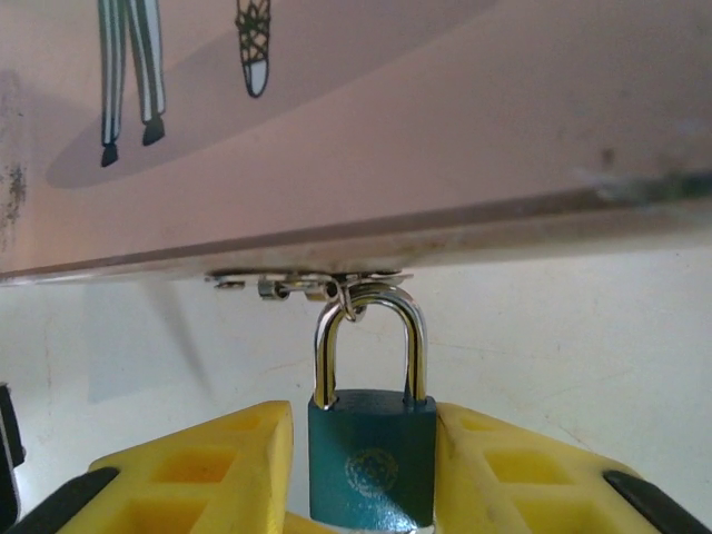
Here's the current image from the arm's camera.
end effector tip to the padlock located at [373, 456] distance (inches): 0.4
